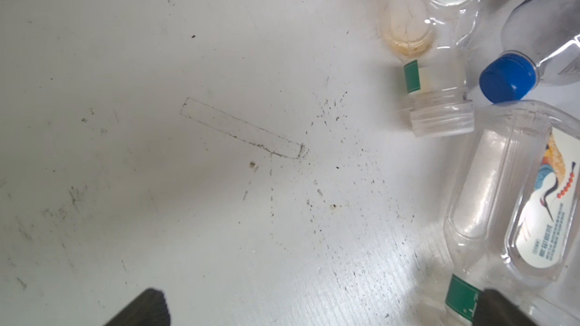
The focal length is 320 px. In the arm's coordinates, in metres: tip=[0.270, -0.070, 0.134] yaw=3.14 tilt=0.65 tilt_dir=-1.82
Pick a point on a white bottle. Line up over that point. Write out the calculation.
White bottle: pixel (575, 24)
Spot straight below the gripper: (288, 238)
Gap right in the image ≈ 0.177 m
Gap up in the image ≈ 0.127 m
Image right, in the arm's axes = (cos(yaw), sin(yaw)) = (cos(3.14), sin(3.14)) = (-1.000, 0.002)
Image up, in the arm's axes = (-sin(yaw), cos(yaw)) = (-0.002, -1.000)
Move = gap right × image right + gap up × image up = 0.177 × (-1.000, 0.002) + 0.127 × (-0.002, -1.000) = (-0.177, -0.127) m
Target = tip + move = (0.270, -0.070) + (-0.177, -0.127) = (0.093, -0.197) m
Distance to move = √((-0.177)² + (-0.127)²) = 0.218 m
Lined up before moving (within 0.02 m)? 0.218 ≥ 0.02, so no
